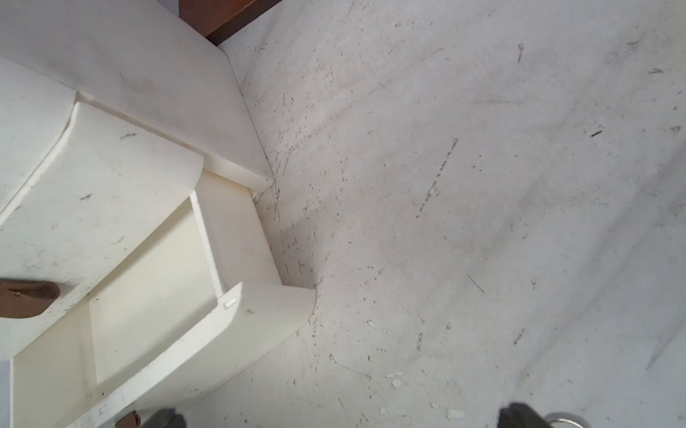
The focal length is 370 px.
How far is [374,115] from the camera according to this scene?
0.278 m

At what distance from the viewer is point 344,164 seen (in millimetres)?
281

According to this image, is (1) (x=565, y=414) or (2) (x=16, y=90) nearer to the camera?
(2) (x=16, y=90)

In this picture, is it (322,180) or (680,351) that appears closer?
(680,351)

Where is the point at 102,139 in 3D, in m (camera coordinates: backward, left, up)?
(-0.187, 0.123, 0.036)

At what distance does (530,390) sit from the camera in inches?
7.67

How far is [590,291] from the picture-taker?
0.192m

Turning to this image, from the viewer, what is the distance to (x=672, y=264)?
7.05 inches

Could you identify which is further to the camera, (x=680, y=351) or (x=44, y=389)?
(x=44, y=389)

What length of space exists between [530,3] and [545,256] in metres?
0.152

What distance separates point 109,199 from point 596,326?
271 mm

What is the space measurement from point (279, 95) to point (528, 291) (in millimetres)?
245

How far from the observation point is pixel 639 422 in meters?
0.173

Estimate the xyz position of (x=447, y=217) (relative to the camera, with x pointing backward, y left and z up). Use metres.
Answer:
(-0.236, -0.066, -0.002)

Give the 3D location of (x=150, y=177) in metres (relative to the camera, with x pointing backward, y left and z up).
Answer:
(-0.214, 0.113, 0.020)

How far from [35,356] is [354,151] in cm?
32.8

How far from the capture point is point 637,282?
0.184m

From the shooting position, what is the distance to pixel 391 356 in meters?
0.233

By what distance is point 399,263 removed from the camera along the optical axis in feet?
0.800

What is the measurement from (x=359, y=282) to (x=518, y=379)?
0.351 feet

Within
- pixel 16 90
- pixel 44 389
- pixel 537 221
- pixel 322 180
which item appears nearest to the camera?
pixel 16 90

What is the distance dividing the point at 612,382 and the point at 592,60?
0.162m

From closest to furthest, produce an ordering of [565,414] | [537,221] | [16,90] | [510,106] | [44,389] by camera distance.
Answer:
[16,90]
[565,414]
[537,221]
[510,106]
[44,389]
